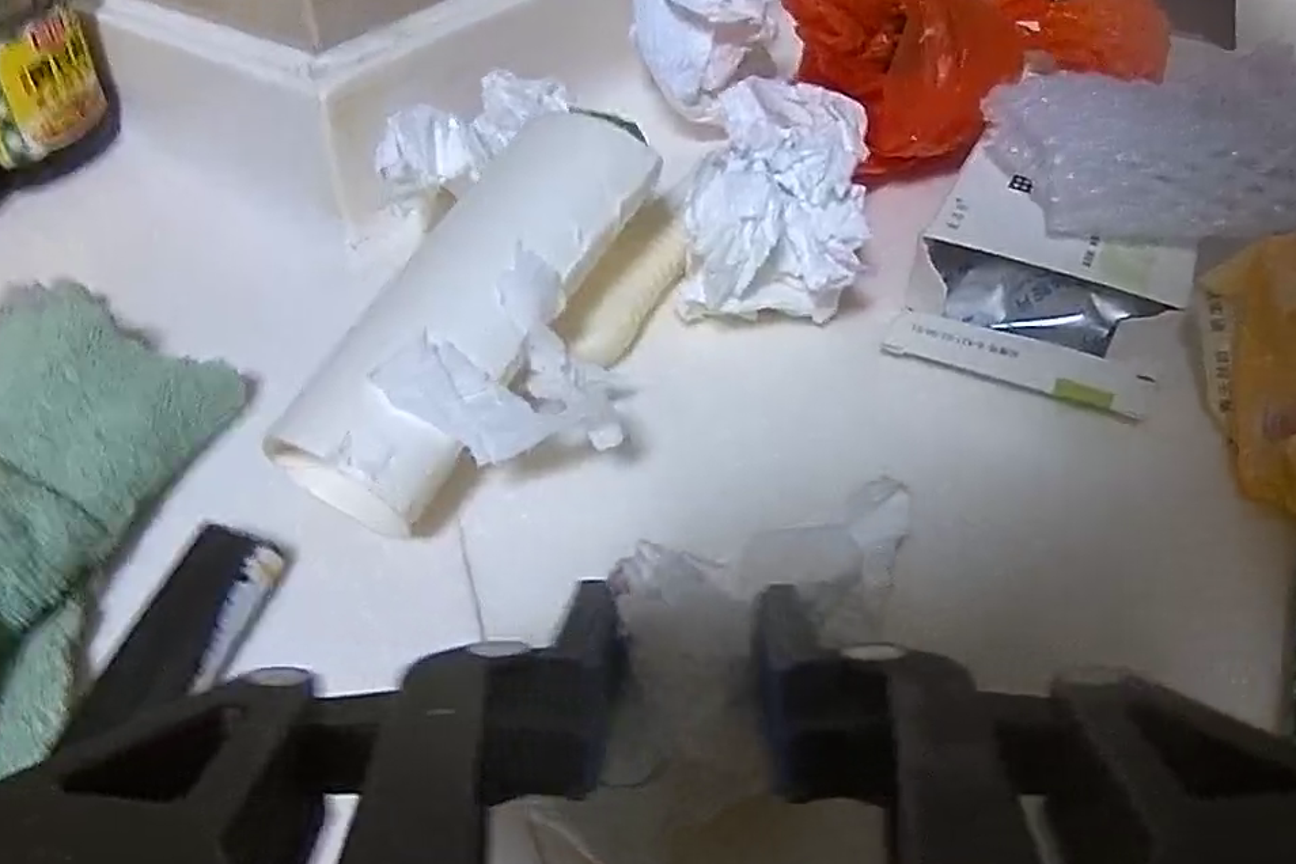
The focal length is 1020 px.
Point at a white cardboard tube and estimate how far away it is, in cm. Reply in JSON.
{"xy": [568, 184], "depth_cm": 23.6}
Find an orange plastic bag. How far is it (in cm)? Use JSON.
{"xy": [908, 36], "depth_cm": 27.4}
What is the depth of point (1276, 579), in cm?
19.1
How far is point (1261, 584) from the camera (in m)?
0.191
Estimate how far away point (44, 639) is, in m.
0.179
